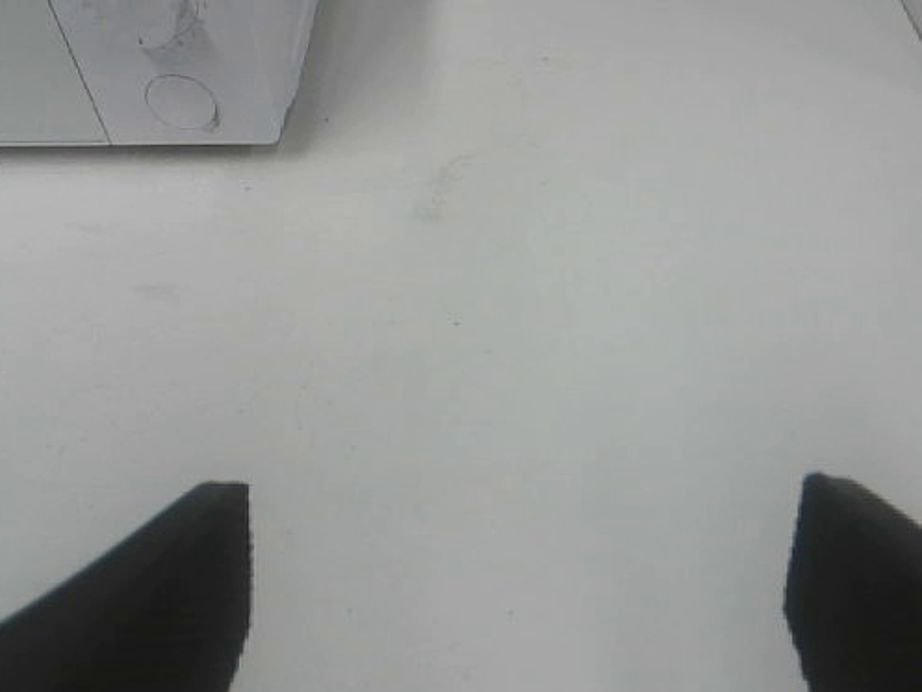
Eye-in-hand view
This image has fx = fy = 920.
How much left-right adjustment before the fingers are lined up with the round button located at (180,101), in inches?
left 6.8
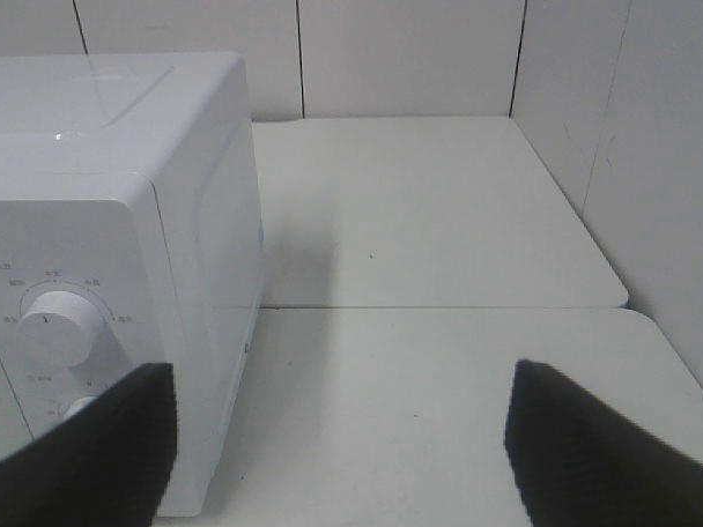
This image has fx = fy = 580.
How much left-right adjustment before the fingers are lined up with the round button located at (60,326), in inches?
left 5.3
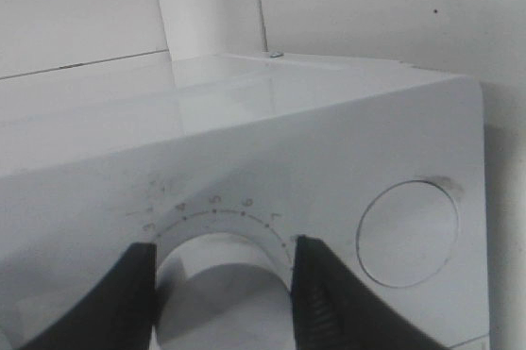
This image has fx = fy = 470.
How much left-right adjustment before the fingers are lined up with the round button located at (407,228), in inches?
right 2.3
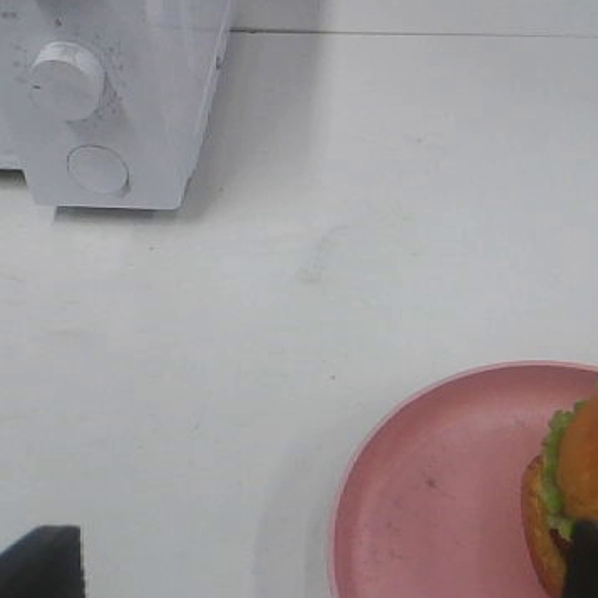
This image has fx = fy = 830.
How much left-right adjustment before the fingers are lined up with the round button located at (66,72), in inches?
left 4.9
